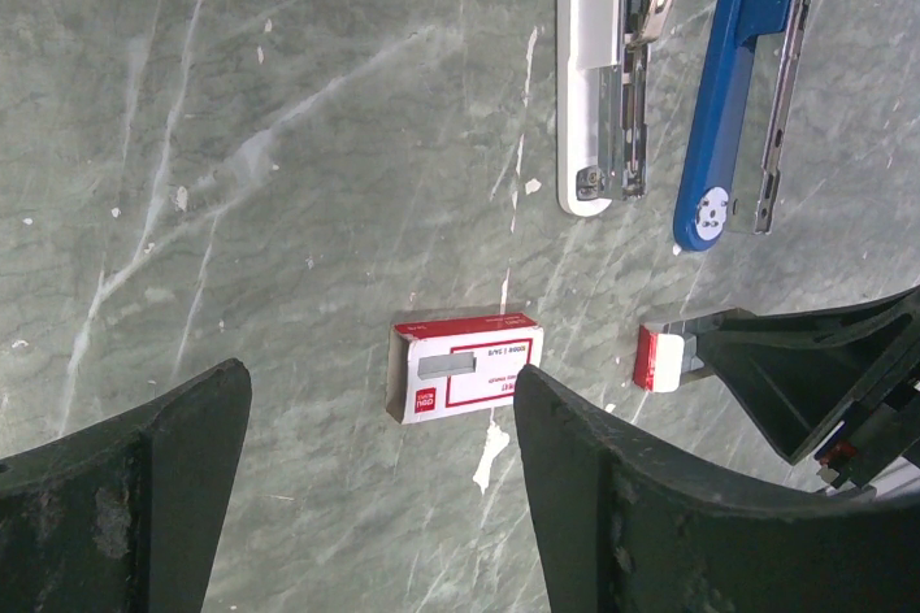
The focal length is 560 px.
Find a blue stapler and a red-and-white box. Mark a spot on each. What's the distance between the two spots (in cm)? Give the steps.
Blue stapler: pixel (734, 146), depth ≈ 28.5 cm
Red-and-white box: pixel (459, 359), depth ≈ 23.2 cm
Difference in the image plane ≈ 18.0 cm
Depth difference = 28.5 − 23.2 = 5.3 cm
Straight-line distance = √(difference in the image plane² + depth difference²) = √(18.0² + 5.3²) = 18.8 cm
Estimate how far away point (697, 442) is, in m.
0.369
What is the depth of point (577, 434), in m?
0.097
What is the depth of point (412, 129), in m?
0.211
